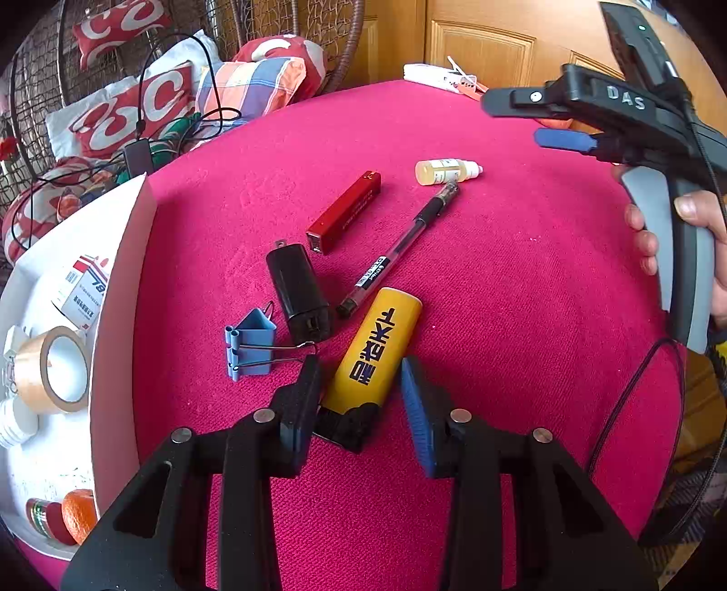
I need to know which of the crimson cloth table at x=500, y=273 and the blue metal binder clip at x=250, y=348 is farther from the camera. The crimson cloth table.
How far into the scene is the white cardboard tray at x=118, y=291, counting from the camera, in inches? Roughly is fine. 5 in.
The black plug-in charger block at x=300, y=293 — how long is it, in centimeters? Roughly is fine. 5 cm.
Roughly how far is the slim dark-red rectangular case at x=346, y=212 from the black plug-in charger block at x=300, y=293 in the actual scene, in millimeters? 76 mm.
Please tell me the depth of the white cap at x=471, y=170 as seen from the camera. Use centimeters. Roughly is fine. 20 cm.
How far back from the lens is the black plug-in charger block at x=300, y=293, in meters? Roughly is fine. 0.12 m.
